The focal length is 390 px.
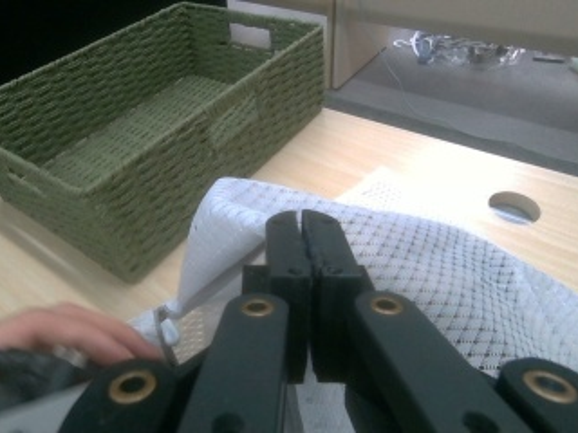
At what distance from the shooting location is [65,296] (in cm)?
36.5

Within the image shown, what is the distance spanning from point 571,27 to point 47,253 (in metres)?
1.715

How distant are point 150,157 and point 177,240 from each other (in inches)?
4.18

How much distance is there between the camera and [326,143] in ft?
1.718

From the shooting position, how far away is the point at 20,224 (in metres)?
0.433

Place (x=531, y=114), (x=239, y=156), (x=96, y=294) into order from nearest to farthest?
(x=96, y=294) < (x=239, y=156) < (x=531, y=114)

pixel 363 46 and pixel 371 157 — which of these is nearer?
pixel 371 157

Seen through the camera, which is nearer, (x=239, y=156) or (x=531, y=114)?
(x=239, y=156)

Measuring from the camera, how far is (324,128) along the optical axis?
0.546 m

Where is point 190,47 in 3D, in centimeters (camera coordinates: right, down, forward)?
(-16.4, -28.1, 63.9)

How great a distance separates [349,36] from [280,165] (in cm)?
160.1

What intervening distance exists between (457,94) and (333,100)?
61.0cm

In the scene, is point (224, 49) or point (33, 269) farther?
point (224, 49)

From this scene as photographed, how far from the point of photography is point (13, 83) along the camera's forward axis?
433mm

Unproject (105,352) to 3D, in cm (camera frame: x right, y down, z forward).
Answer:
(-8.8, 6.6, 18.3)

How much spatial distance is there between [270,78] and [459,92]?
1.828m

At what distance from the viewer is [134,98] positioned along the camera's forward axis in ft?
1.922

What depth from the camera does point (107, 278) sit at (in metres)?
0.380

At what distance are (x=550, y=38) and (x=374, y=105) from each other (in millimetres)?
713

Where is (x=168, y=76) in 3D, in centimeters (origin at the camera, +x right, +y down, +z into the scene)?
(-19.6, -22.9, 62.7)

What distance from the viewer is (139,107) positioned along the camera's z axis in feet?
1.961

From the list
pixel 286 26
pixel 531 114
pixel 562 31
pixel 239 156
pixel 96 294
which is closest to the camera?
pixel 96 294

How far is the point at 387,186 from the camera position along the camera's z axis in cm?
45.9
